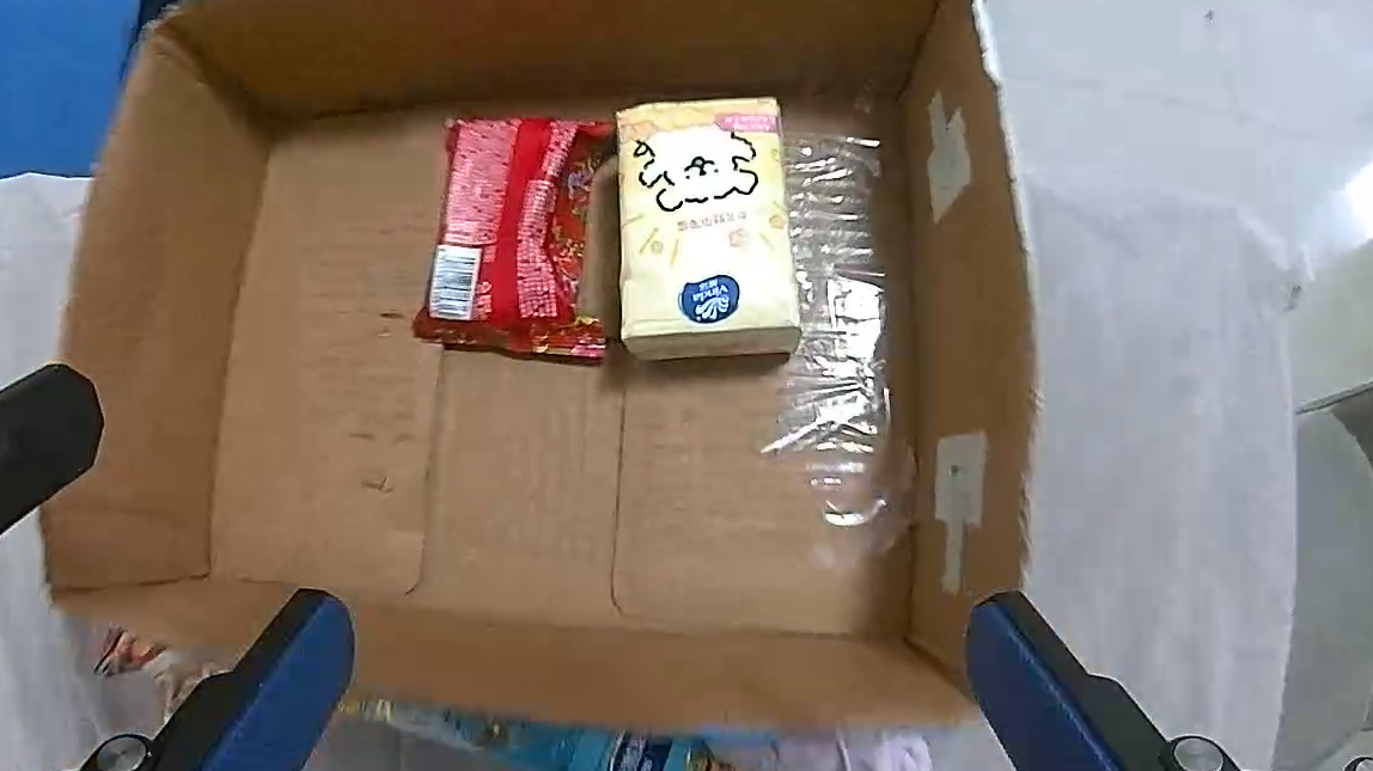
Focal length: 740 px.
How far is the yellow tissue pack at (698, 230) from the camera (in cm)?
24.7
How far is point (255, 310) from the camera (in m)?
0.307
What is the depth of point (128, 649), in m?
0.285
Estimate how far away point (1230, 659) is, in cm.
24.4
